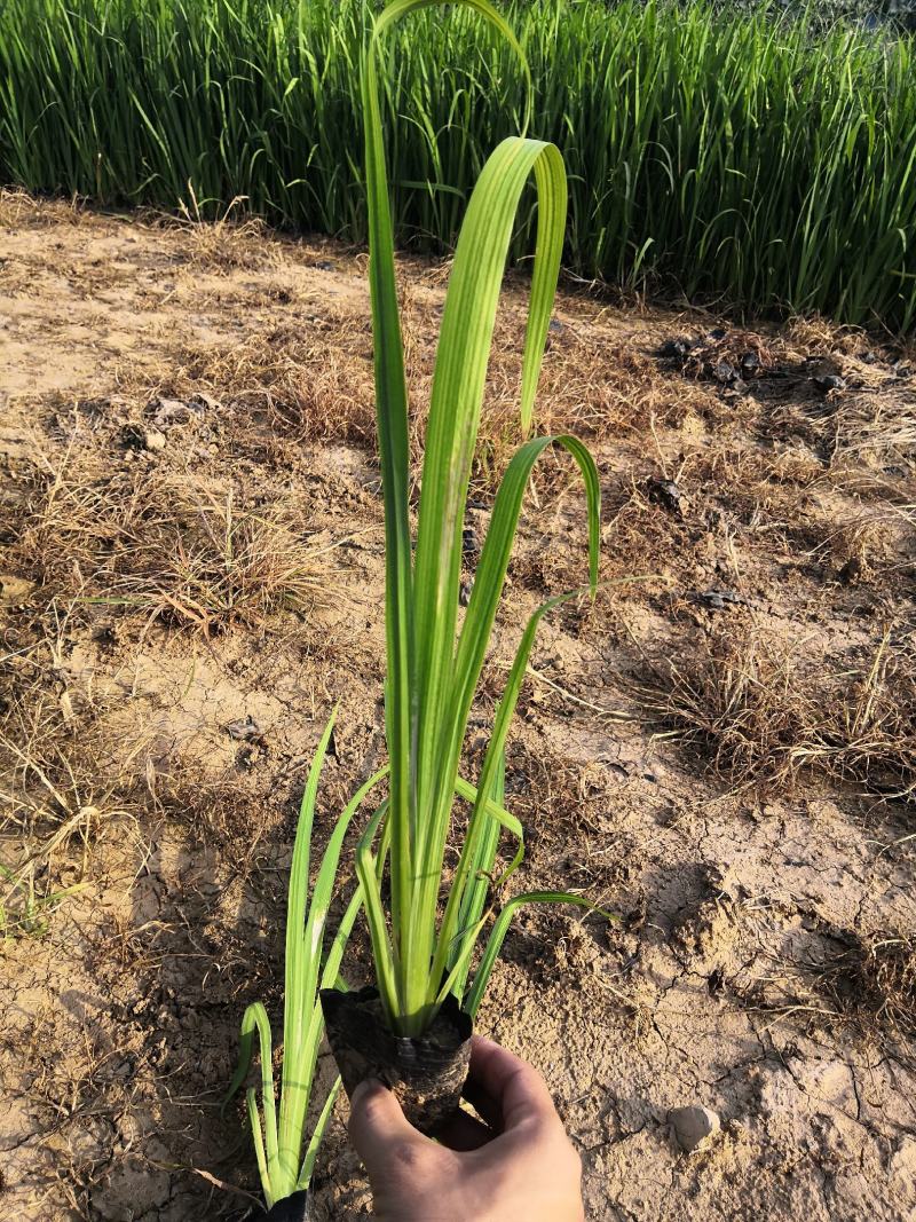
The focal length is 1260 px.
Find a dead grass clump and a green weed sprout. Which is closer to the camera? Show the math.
Dead grass clump: pixel (168, 548), depth ~ 165.8 cm
Green weed sprout: pixel (300, 1002), depth ~ 103.9 cm
Comparison: 103.9 < 165.8
Answer: green weed sprout
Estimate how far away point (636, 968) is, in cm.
120.5
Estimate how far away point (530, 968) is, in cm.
121.1
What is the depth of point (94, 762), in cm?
135.2
